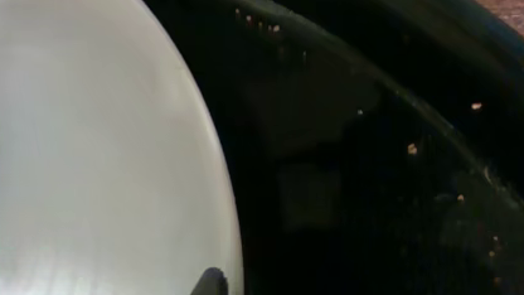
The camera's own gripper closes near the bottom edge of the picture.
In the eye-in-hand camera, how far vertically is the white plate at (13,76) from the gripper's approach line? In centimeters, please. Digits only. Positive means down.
-3.6

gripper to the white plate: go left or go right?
left

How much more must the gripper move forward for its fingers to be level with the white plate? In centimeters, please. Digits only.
5.3

